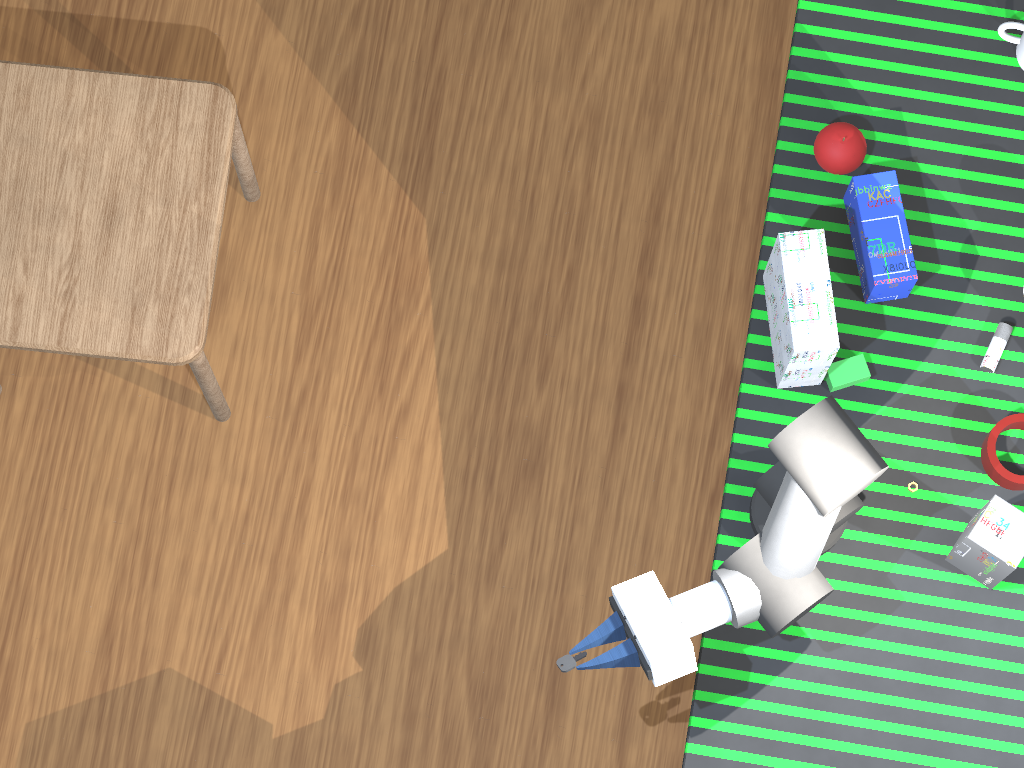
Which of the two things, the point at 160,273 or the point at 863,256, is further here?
the point at 160,273

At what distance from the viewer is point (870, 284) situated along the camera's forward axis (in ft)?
11.65

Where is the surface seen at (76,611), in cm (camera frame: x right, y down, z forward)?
(-70.3, 36.7, 414.1)

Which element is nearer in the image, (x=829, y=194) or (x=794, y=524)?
(x=794, y=524)

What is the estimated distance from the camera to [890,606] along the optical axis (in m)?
3.52

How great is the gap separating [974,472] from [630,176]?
1.00m

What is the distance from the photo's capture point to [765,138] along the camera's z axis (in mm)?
4336

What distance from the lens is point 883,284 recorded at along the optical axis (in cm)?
352.2

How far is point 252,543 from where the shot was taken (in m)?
4.17

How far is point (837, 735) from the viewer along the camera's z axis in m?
3.47

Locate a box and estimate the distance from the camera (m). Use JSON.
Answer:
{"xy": [990, 543], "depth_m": 3.358}

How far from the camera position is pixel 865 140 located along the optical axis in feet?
11.91

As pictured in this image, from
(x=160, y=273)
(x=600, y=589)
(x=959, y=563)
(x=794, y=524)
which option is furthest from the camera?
(x=600, y=589)

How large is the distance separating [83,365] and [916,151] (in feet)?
4.72

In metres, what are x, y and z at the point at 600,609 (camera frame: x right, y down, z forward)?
(0.143, 0.365, 4.147)

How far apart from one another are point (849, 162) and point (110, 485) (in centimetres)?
135.9

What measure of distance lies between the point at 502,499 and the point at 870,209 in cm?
92.7

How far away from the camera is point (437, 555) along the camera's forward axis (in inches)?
164.02
